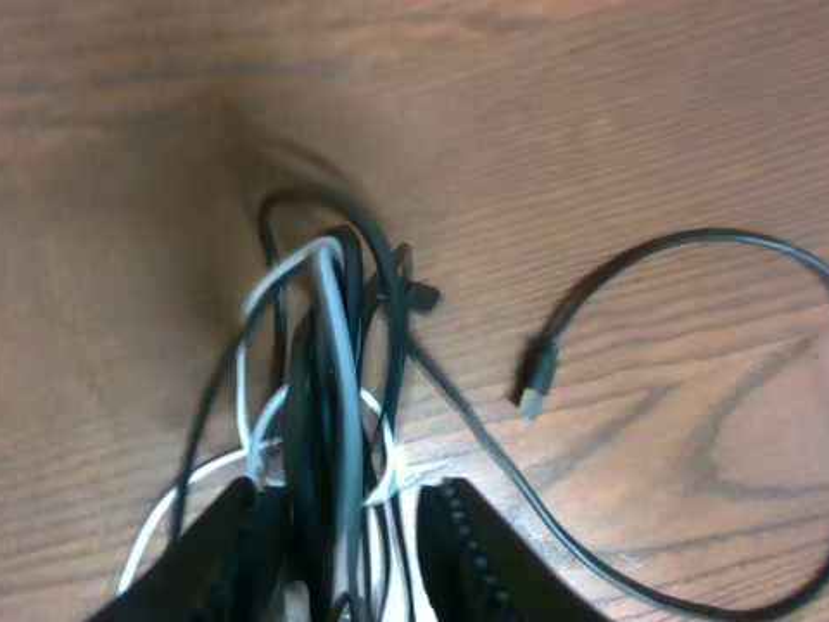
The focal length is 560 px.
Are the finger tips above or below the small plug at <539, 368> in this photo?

below

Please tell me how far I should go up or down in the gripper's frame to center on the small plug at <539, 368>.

down 6.2 cm

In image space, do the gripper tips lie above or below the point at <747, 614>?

above

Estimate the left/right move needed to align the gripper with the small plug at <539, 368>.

right 8.4 cm

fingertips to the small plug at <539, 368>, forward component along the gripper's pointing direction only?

14.4 cm

